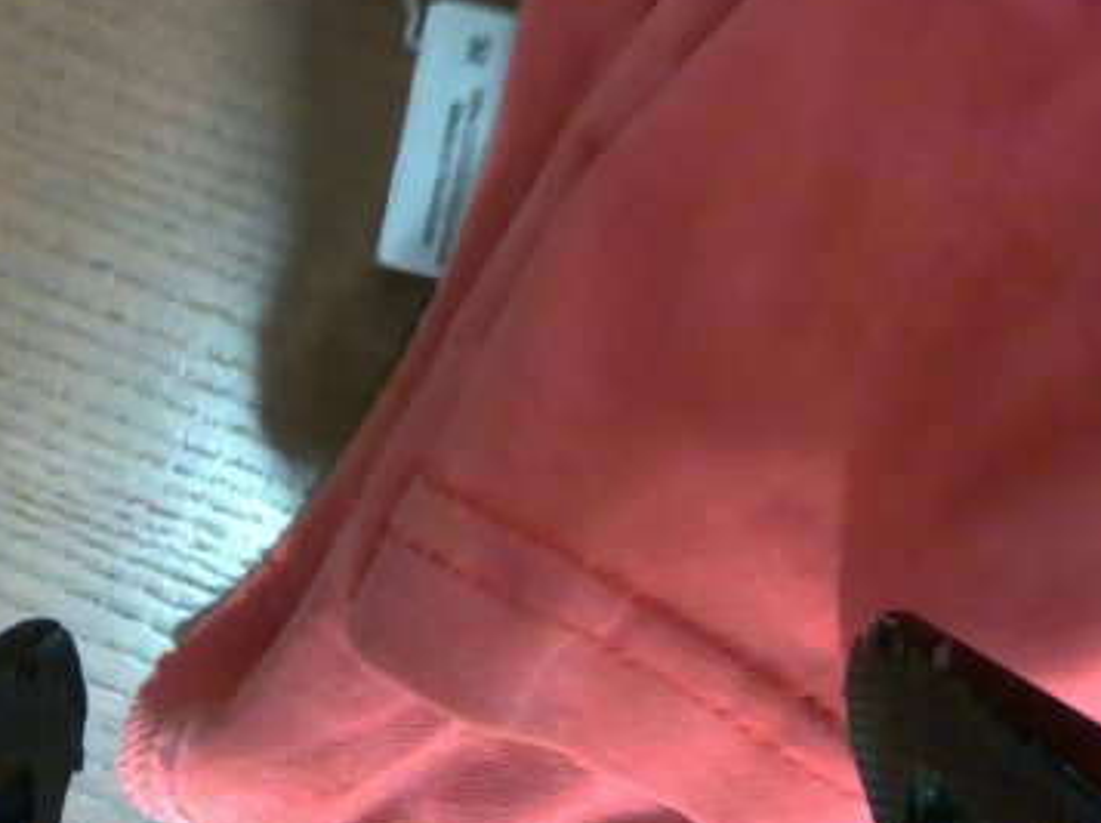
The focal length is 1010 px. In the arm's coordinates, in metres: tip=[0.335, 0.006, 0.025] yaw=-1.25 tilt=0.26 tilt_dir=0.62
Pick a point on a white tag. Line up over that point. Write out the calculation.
White tag: pixel (470, 32)
Going straight down, the gripper lands at: (466, 606)
Offset right in the picture ≈ -0.002 m
Offset up in the picture ≈ 0.061 m
Picture right, in the arm's axes = (cos(yaw), sin(yaw)) = (cos(-1.25), sin(-1.25)) = (0.315, -0.949)
Picture up, in the arm's axes = (-sin(yaw), cos(yaw)) = (0.949, 0.315)
Move = offset right * picture right + offset up * picture up = -0.002 * (0.315, -0.949) + 0.061 * (0.949, 0.315) = (0.057, 0.021) m
New position = tip + move = (0.335, 0.006) + (0.057, 0.021) = (0.392, 0.027) m
Length of the move = sqrt(0.057^2 + 0.021^2) = 0.061 m
Lined up to begin with (within 0.02 m)? 0.061 >= 0.02, so no
